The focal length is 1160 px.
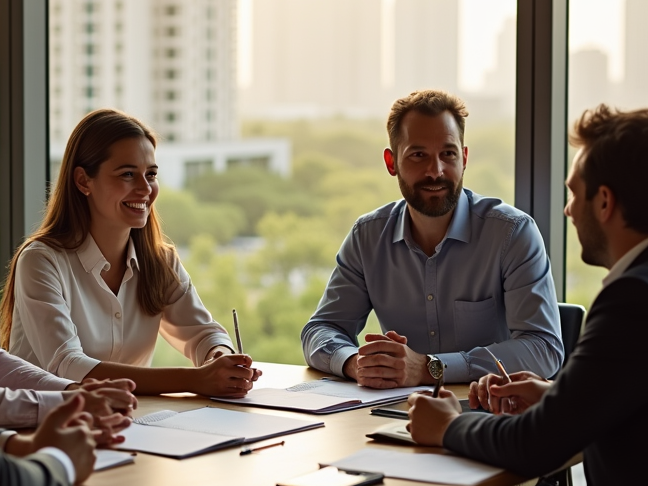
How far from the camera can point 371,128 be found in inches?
171

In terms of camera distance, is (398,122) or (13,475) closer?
(13,475)

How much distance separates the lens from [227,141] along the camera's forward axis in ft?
15.3

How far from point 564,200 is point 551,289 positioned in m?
0.51

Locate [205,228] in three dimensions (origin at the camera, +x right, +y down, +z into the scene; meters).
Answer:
(-0.49, -0.06, 4.80)

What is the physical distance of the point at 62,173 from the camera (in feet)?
10.4

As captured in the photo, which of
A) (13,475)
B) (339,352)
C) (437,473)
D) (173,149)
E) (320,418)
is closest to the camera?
(13,475)

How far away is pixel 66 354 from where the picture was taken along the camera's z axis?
2807 millimetres

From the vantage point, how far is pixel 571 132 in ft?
7.09

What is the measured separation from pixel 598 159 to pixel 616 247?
0.16 m

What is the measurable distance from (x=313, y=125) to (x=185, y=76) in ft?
2.11

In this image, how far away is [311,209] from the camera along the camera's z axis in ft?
15.2

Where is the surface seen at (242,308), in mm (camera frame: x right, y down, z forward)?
(-329, 264, 4659)

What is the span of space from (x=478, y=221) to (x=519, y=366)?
479mm

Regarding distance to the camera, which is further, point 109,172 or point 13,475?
point 109,172

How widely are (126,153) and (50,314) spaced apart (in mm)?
510

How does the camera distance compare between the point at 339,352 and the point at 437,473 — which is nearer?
the point at 437,473

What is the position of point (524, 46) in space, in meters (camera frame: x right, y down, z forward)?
(0.59, -0.58, 3.48)

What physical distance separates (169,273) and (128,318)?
6.8 inches

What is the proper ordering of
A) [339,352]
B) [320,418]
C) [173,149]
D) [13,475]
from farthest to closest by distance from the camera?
[173,149], [339,352], [320,418], [13,475]

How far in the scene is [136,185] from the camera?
3091 mm

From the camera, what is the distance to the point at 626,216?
6.62ft

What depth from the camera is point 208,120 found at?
4677 millimetres
